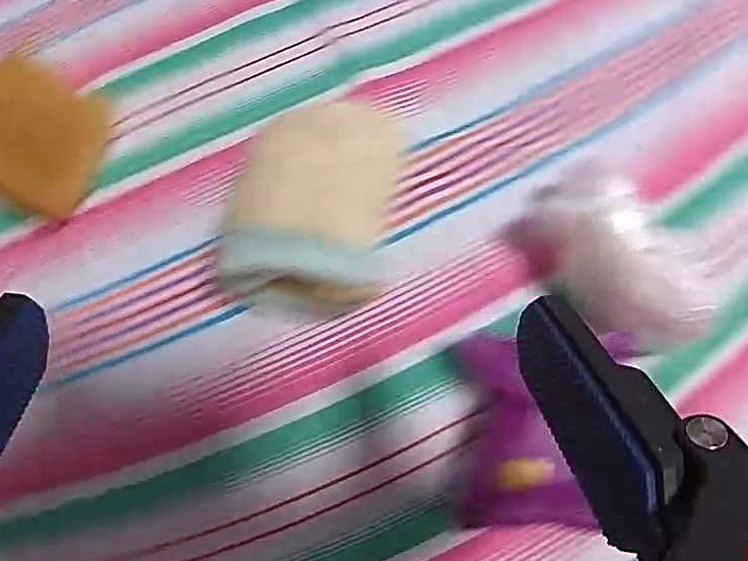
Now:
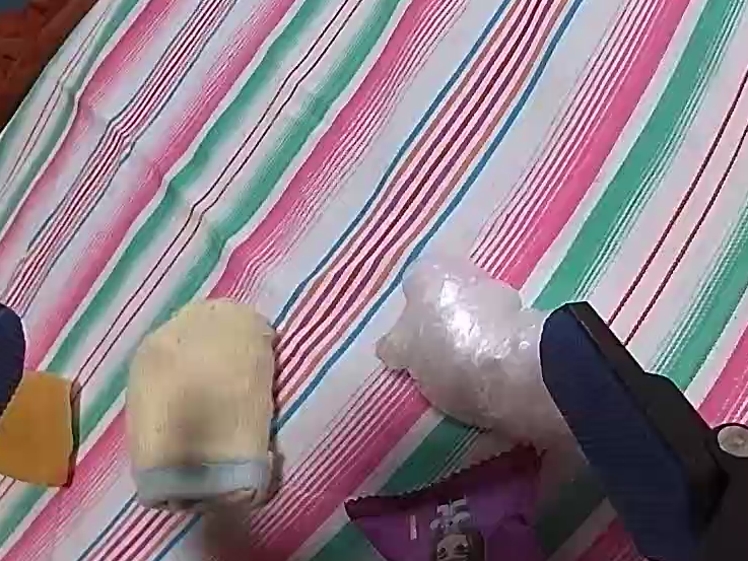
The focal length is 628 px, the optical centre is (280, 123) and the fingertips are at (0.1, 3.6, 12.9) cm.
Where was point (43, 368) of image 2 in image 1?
[81, 94]
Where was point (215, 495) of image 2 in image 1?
[314, 282]
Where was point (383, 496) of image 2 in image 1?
[500, 335]
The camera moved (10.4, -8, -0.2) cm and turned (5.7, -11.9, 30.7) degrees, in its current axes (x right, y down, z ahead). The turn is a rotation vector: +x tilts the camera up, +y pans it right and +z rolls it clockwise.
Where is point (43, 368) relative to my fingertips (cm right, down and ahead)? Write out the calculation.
Match in image 1: (81, 94)
Lens distortion: too large to triangulate
Depth by eye ≈ 31.0 cm
Right of the camera ≈ -13.1 cm
Down from the camera ≈ 13.5 cm
From the fingertips = (right, down, depth) - fingertips = (-13.1, 13.5, 31.0) - (0.1, 3.6, 12.9) = (-13.2, 9.9, 18.1) cm
Would closing now pinch that exact spot? no
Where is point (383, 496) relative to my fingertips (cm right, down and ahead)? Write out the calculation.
Match in image 1: (500, 335)
Lens distortion: large, but it mostly cancels out here
Corrected for the turn = (500, 335) rotated by (-5.7, 11.9, -30.7) degrees = (776, 230)
Shift in x = 776 - 383 = 393 px
Pixels from centre = 776 - 280 = 496 px
Depth = (focal length × move right - pixels from centre × move ahead) / shift = (628 × 10.4 - 496 × (-0.2)) / 393 = (6531.2 - (-99.2)) / 393 = 6630.4 / 393 = 16.9 cm
Right of the camera ≈ 3.2 cm
Down from the camera ≈ 11.6 cm
From the fingertips = (right, down, depth) - fingertips = (3.2, 11.6, 16.9) - (0.1, 3.6, 12.9) = (3.1, 8.0, 4.0) cm
Would closing now pinch that exact spot? no
